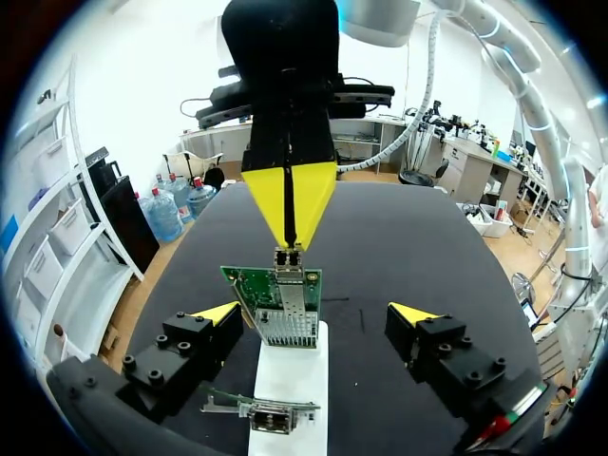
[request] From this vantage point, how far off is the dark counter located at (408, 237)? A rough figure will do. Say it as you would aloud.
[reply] thirty-seven centimetres
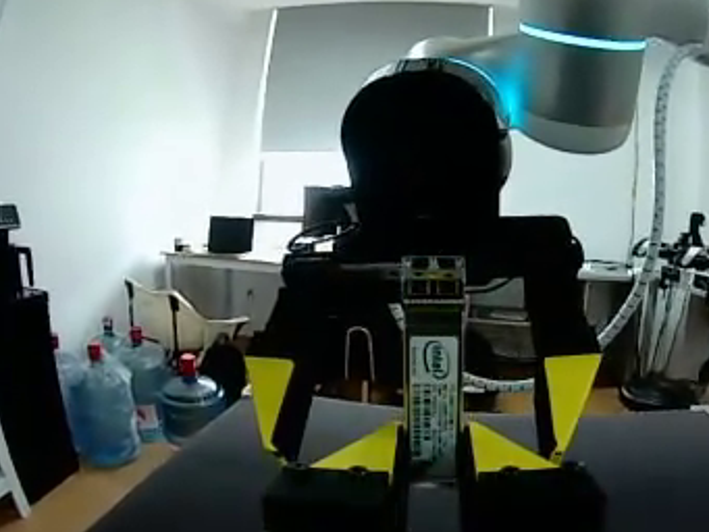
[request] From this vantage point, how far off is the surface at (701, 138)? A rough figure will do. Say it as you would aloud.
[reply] two hundred eighteen centimetres
